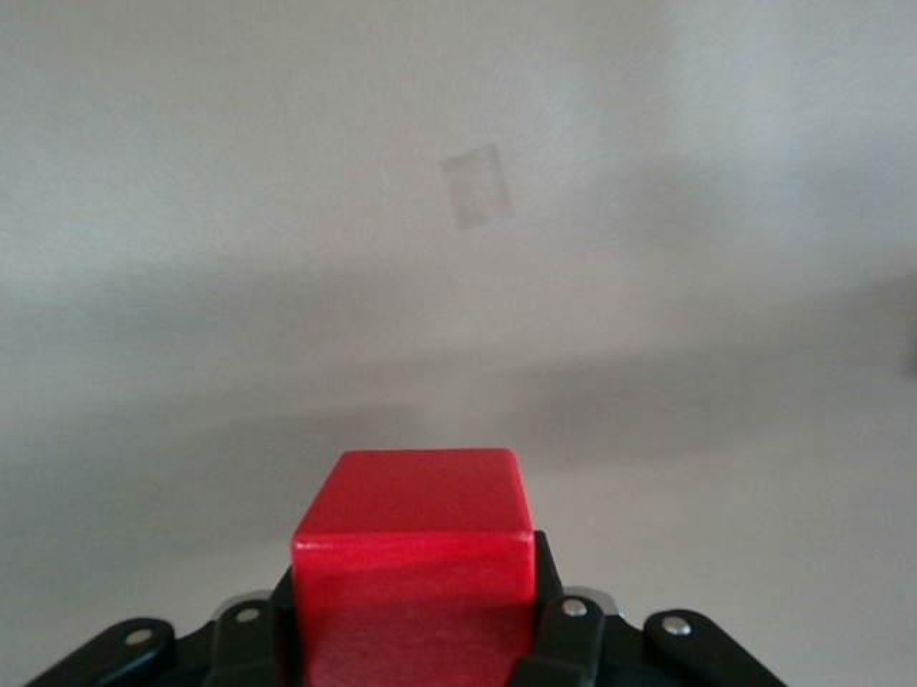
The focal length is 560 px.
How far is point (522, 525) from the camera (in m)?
0.114
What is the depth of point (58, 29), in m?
0.203
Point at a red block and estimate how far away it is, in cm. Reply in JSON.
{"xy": [416, 540], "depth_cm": 11.0}
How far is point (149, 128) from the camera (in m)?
0.212
